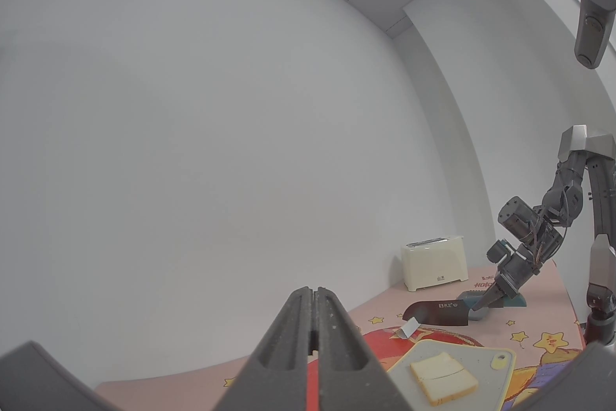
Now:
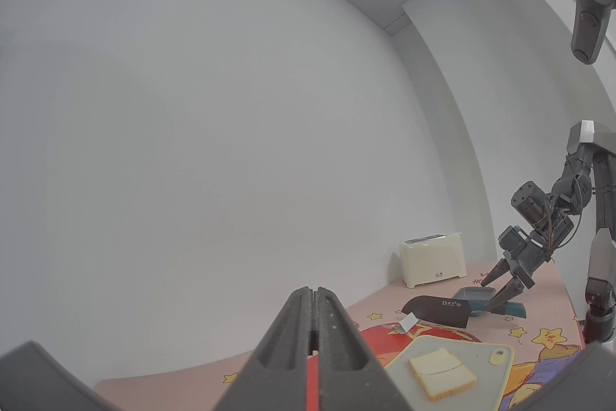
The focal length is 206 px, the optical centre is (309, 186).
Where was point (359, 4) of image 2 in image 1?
[360, 7]
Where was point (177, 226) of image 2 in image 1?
[178, 229]
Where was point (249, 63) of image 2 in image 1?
[251, 65]
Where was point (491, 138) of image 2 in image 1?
[492, 141]
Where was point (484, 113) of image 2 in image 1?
[486, 116]
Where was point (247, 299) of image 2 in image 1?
[249, 303]
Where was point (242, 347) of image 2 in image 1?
[243, 351]
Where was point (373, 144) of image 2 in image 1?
[375, 147]
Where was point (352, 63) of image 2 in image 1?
[354, 66]
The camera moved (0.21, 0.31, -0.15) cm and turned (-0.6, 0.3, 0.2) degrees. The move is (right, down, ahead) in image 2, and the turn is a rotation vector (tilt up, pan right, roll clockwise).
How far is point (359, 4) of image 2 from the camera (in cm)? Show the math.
Match in image 1: (360, 7)
Lens distortion: too large to triangulate
Depth ≈ 149.0 cm
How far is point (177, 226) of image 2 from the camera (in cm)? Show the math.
Match in image 1: (178, 229)
Lens distortion: too large to triangulate
Depth ≈ 38.3 cm
